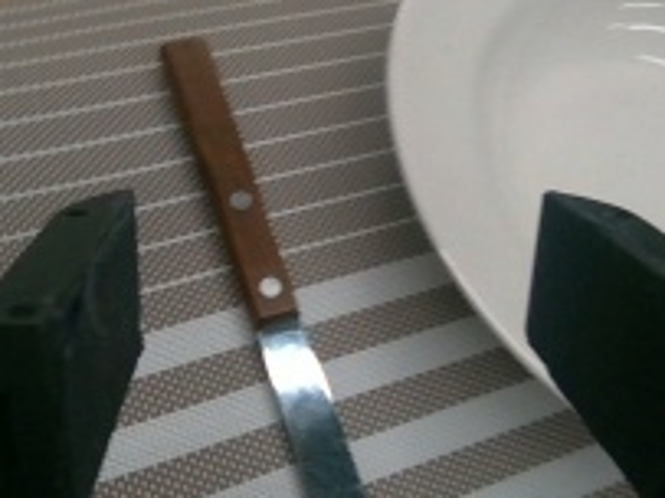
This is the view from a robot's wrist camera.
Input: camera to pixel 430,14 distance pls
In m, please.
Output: Approximately 0.221 m
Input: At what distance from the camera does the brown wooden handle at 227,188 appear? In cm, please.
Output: Approximately 20.6 cm
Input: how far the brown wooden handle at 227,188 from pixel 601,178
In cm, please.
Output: Approximately 12.6 cm
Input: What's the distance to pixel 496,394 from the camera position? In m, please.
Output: Approximately 0.209 m
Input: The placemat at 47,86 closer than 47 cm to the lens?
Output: Yes
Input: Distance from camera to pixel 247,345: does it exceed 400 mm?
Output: No
